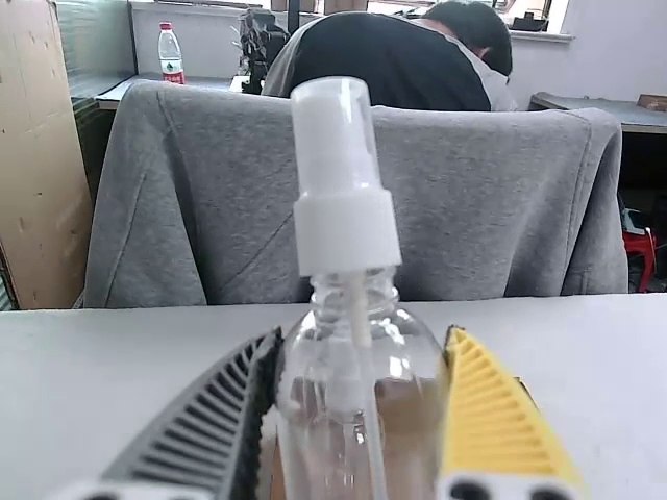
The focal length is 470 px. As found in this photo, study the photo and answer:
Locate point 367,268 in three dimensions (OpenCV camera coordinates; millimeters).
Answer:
(7, 4, 102)

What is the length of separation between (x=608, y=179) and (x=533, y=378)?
211 mm

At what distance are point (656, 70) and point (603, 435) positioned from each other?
2.146 meters

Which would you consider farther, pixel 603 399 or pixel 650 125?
pixel 650 125

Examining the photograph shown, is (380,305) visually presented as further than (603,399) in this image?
No

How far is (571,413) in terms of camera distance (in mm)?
354

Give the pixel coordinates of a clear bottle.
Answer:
[350, 386]

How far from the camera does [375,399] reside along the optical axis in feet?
0.343

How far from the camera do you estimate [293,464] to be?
111 millimetres

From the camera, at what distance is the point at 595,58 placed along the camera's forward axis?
192.9 cm

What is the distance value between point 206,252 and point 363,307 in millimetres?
378

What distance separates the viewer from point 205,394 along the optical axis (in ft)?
0.319

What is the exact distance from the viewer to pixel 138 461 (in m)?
0.081

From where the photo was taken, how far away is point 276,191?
1.406 feet

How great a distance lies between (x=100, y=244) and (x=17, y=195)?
0.588m

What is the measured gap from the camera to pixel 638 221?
1.463 meters

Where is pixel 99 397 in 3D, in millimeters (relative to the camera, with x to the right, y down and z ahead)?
(-181, 112, 363)
